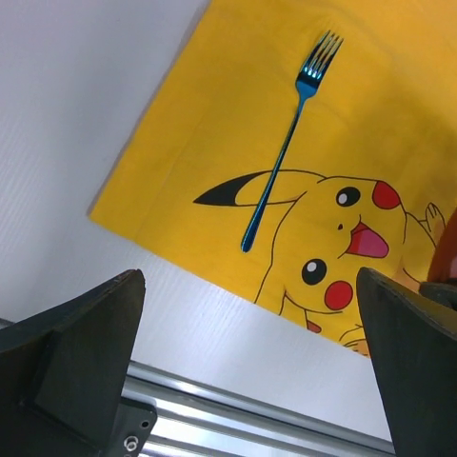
To retreat from the fork @ [314, 67], should a gripper at the image's centre head left or right in the picture? Left.
With col = int(2 * x / width), which index would the fork @ [314, 67] get, column 0 or column 1? Column 1.
